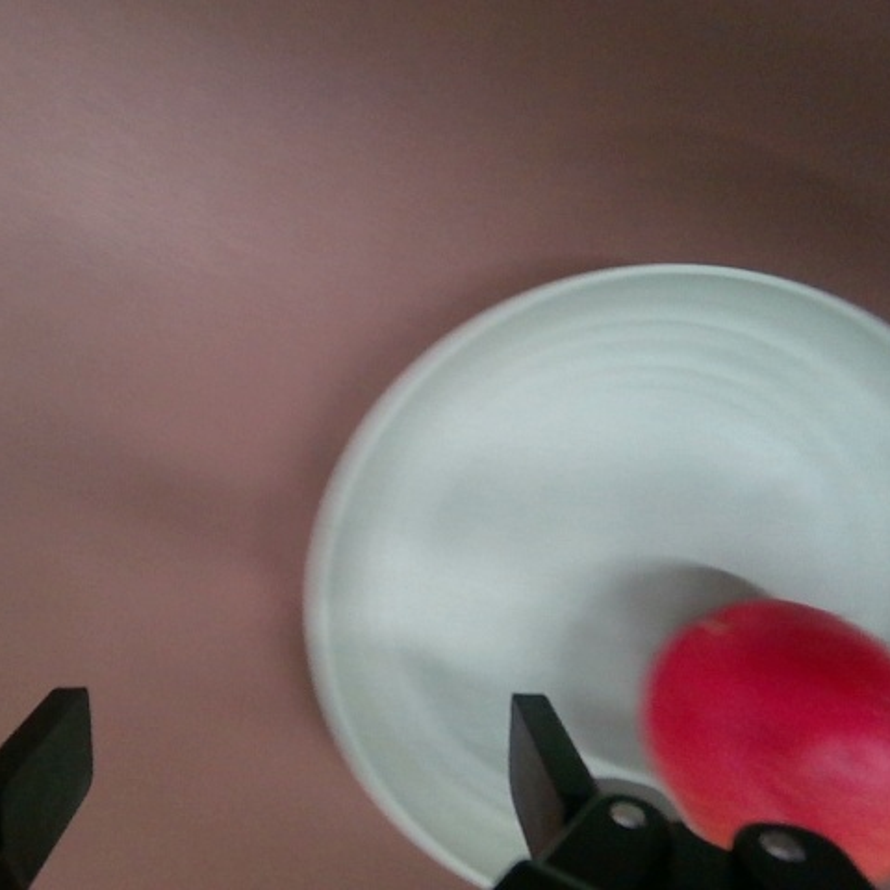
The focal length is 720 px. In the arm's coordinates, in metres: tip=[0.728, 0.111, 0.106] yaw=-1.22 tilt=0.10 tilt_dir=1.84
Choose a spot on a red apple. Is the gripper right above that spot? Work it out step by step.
Red apple: at (787, 742)
Where the gripper would land: (344, 597)
Gap right in the picture ≈ 0.128 m
Gap up in the picture ≈ -0.028 m
Picture right, in the arm's axes = (cos(yaw), sin(yaw)) = (cos(-1.22), sin(-1.22)) = (0.344, -0.939)
Picture up, in the arm's axes = (-sin(yaw), cos(yaw)) = (0.939, 0.344)
Move = gap right · picture right + gap up · picture up = 0.128 · (0.344, -0.939) + (-0.028) · (0.939, 0.344) = (0.018, -0.130) m
Goal = tip + move = (0.728, 0.111) + (0.018, -0.130) = (0.746, -0.019) m
Distance to move = √(0.018² + (-0.130)²) = 0.131 m
Lined up (within 0.02 m)? 0.131 ≥ 0.02, so no
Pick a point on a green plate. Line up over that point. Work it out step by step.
Green plate: at (555, 445)
Where the gripper would land: (344, 597)
Gap right in the picture ≈ 0.074 m
Gap up in the picture ≈ 0.050 m
Picture right, in the arm's axes = (cos(yaw), sin(yaw)) = (cos(-1.22), sin(-1.22)) = (0.344, -0.939)
Picture up, in the arm's axes = (-sin(yaw), cos(yaw)) = (0.939, 0.344)
Move = gap right · picture right + gap up · picture up = 0.074 · (0.344, -0.939) + 0.050 · (0.939, 0.344) = (0.072, -0.052) m
Goal = tip + move = (0.728, 0.111) + (0.072, -0.052) = (0.800, 0.059) m
Distance to move = √(0.072² + (-0.052)²) = 0.089 m
Lined up already (within 0.02 m)? 0.089 ≥ 0.02, so no
